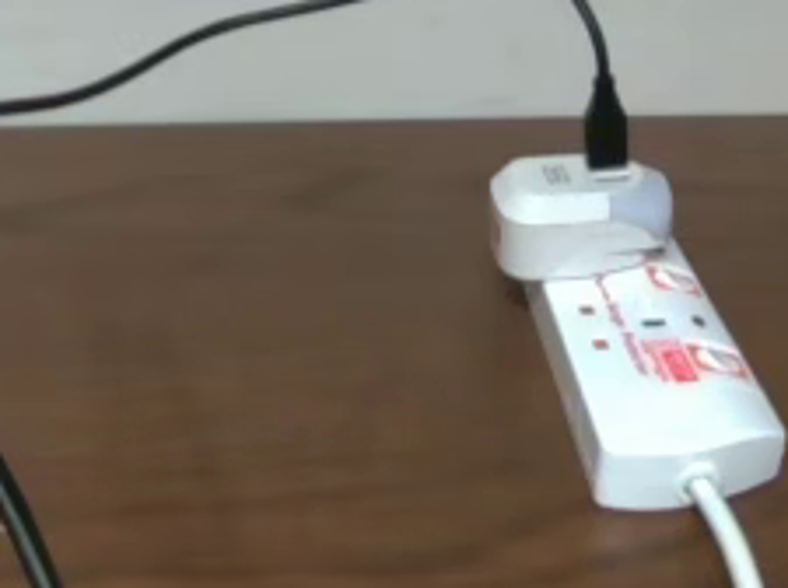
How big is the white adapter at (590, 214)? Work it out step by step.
Physical size ≈ 6.8 cm
Opposite edges: (490, 224), (671, 207)
Size in pixels = √((671 − 490)² + (224 − 207)²) = 182 px
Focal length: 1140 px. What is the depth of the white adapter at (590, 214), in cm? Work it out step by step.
Depth = focal length × physical size ÷ size in pixels = 1140 × 6.8 ÷ 182 = 42.6 cm
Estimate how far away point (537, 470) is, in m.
0.369
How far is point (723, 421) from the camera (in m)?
0.352
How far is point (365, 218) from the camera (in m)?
0.514
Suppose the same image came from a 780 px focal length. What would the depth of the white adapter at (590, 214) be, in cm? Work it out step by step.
Depth = focal length × physical size ÷ size in pixels = 780 × 6.8 ÷ 182 = 29.1 cm
